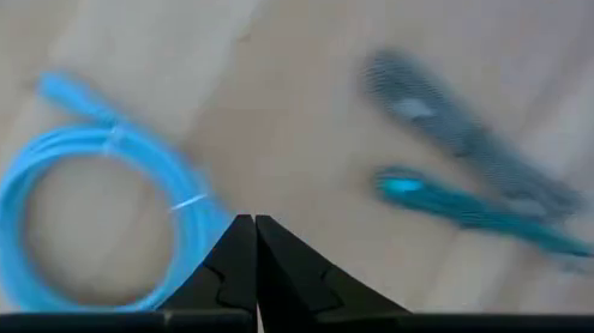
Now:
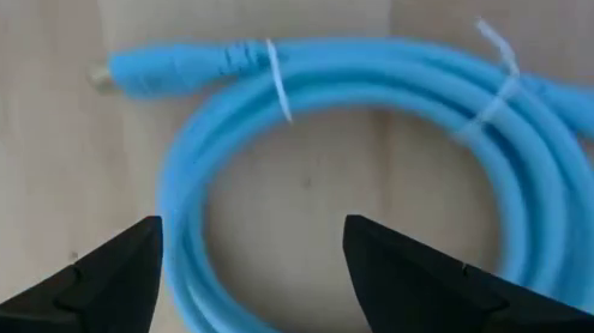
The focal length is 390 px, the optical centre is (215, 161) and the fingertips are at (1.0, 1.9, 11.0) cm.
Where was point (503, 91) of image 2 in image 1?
[190, 201]
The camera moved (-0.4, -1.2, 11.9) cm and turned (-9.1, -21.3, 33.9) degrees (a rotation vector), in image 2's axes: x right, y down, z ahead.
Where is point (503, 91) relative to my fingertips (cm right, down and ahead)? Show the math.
In image 1: (190, 201)
Lens distortion: small
Without the rotation = (190, 201) rotated by (9.1, 21.3, -33.9) degrees = (340, 106)
Parallax in x = 340 - 503 = -163 px
Pixels from centre = 340 - 215 = 125 px
Depth = (focal length * move right - pixels from centre * move ahead) / parallax = (390 * (-0.4) - 125 * 11.9) / (-163) = (-156 - 1487.5) / (-163) = -1643.5 / (-163) = 10.1 cm
Right of the camera = (x - centre x) * depth / focal length = (503 - 215) * 10.1 / 390 = 7.5 cm
Down from the camera = (y - centre y) * depth / focal length = (91 - 161) * 10.1 / 390 = -1.8 cm
Offset = (right, down, depth) - fingertips = (7.5, -1.8, 10.1) - (1.0, 1.9, 11.0) = (6.5, -3.7, -0.9) cm
Between the fingers? no
